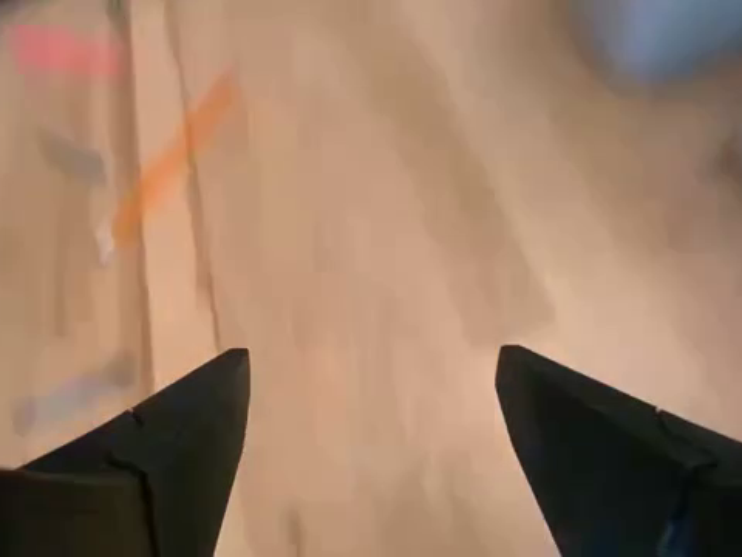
how do i move the hand so it points straight at the orange pencil seen at (170, 155), left/right and up/down
Round it. Reply in plain English.
Pointing the fingers straight at the orange pencil seen at (170, 155) calls for a shift of 13 cm left and 1 cm up.
Approach-axis distance from fingertips to the orange pencil seen at (170, 155), please. Round it. Reply in plain English.
Counting only the direction the gripper points, the orange pencil seen at (170, 155) is ahead of the jaw tips by 30 cm.
